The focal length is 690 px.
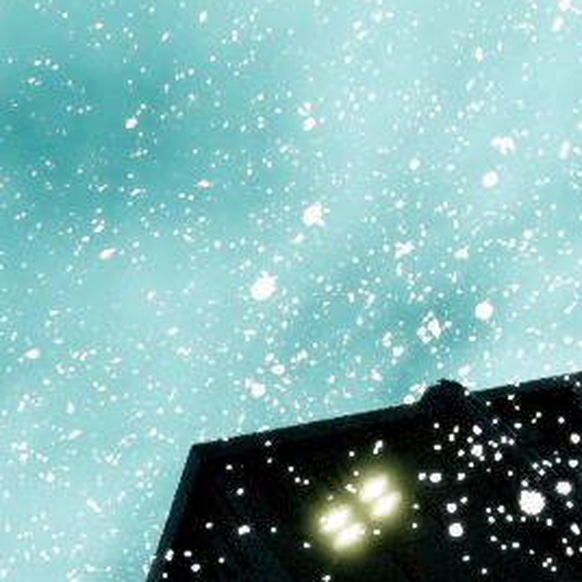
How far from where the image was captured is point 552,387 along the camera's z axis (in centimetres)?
3439

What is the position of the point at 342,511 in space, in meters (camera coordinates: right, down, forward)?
(1.38, 5.71, 17.29)

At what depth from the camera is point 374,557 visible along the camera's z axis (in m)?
21.9

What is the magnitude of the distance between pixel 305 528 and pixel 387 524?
133 inches

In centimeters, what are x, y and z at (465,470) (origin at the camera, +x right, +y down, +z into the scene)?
(707, 719, 2670)

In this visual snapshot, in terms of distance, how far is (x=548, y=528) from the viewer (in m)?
25.9

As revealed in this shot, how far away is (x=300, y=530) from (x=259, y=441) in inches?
133

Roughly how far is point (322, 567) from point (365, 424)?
6.88 metres

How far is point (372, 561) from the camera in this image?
70.8ft

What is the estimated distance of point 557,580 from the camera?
76.8 ft

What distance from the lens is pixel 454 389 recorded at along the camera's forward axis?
2925 centimetres

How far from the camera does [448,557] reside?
22844mm

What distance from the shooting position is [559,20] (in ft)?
35.6

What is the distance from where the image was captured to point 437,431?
2831 cm

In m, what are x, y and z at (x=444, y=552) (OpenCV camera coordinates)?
(5.40, 9.12, 22.96)
